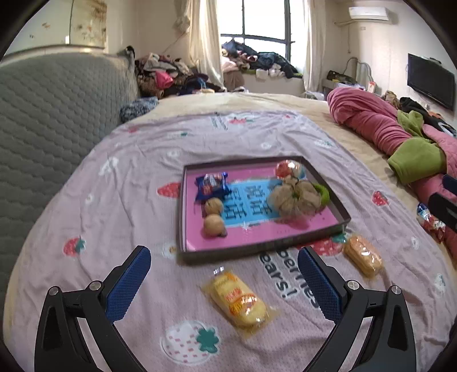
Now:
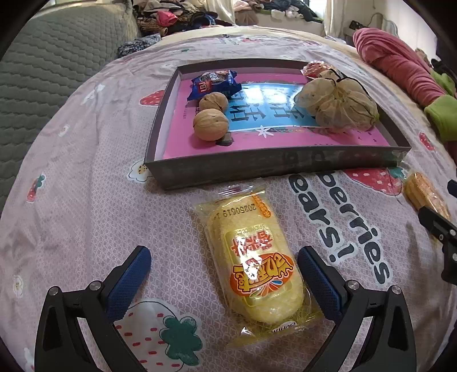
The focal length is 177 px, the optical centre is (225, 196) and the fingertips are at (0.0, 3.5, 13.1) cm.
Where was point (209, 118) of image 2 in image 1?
[213, 223]
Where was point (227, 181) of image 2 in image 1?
[225, 259]
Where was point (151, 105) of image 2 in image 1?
[167, 196]
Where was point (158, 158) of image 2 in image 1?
[185, 247]
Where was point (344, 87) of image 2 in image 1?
[301, 187]
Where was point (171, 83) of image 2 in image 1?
[183, 184]
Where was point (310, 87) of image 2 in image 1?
[276, 191]
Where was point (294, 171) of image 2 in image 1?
[263, 251]
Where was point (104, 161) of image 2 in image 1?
[142, 241]
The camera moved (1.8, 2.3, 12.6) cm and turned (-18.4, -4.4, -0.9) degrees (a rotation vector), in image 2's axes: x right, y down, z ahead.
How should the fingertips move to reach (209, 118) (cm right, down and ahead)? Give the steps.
In image 1: (213, 223)
Lens distortion: too large to triangulate
Depth by eye: about 14.9 cm
Right of the camera: about -1.5 cm
Down from the camera: about -7.0 cm
Offset = (right, down, depth) - fingertips = (-1.5, -7.0, 14.9) - (0.0, 3.5, 13.1) = (-1.5, -10.5, 1.8) cm
Between the fingers? no
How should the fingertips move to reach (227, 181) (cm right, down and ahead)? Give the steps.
In image 1: (225, 259)
Lens distortion: too large to triangulate
Depth by eye: about 14.8 cm
Right of the camera = (x - centre x) * depth / focal length = (227 - 225) * 14.8 / 177 = 0.2 cm
Down from the camera = (y - centre y) * depth / focal length = (181 - 196) * 14.8 / 177 = -1.3 cm
Offset = (right, down, depth) - fingertips = (0.2, -1.3, 14.8) - (0.0, 3.5, 13.1) = (0.2, -4.8, 1.7) cm
Between the fingers? no
